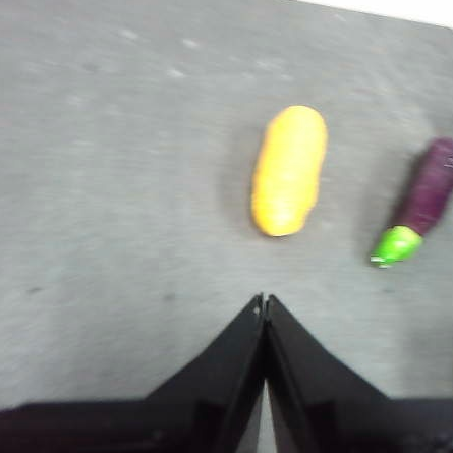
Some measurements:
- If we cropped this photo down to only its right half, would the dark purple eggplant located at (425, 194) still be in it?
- Yes.
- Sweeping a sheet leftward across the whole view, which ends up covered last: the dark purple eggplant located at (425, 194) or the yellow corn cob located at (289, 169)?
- The yellow corn cob.
